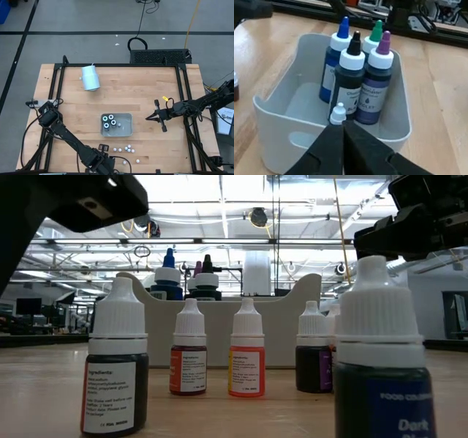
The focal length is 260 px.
the spot at (400, 136) depth (from camera) - 233 millimeters
farther from camera (the spot at (314, 42) vs the spot at (432, 40)) - The spot at (432, 40)
camera depth of the spot at (368, 15) - 708 millimeters
the spot at (310, 62) vs the spot at (339, 98) nearer camera - The spot at (339, 98)
